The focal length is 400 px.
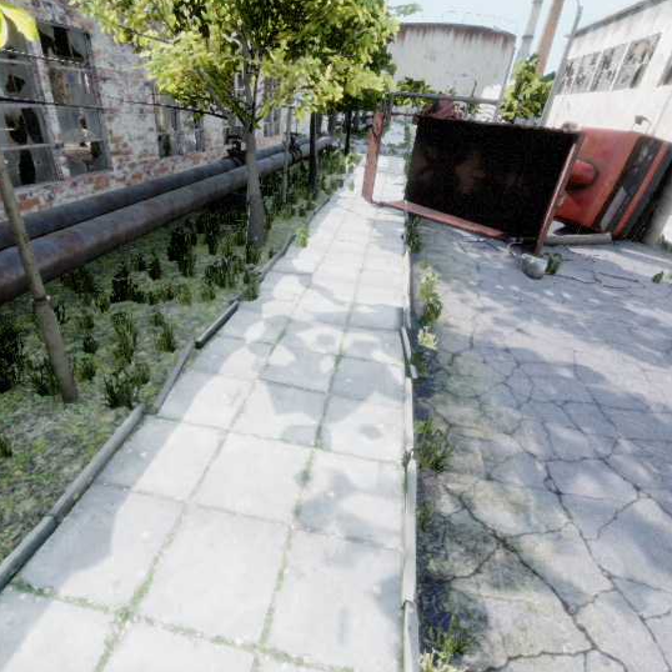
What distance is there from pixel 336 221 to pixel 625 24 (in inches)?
1168

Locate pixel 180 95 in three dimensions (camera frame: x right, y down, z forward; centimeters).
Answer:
(-340, -521, 874)

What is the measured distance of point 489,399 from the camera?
5599 mm

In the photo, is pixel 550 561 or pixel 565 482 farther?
pixel 565 482

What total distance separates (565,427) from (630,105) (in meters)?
29.6

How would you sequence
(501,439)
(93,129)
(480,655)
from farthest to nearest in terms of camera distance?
(93,129) > (501,439) > (480,655)

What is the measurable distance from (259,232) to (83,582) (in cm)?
854

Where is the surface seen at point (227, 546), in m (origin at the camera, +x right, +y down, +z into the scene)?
(-0.93, 1.80, 3.29)

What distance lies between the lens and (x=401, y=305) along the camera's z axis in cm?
802

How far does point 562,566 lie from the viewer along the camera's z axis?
11.6ft

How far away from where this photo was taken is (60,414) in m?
4.39

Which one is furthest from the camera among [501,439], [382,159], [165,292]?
[382,159]

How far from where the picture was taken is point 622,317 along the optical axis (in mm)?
8619

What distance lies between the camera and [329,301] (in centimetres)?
782

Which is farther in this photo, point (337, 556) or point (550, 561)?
point (550, 561)

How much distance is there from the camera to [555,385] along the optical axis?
6.09 metres

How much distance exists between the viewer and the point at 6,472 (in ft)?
11.9

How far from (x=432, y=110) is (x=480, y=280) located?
70.8 m

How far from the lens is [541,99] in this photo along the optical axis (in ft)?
172

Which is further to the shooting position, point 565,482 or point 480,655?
point 565,482

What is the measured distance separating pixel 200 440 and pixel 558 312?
7543 millimetres

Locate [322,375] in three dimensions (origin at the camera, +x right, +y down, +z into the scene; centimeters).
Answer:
(-20, 56, 563)

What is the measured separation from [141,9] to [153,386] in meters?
8.03
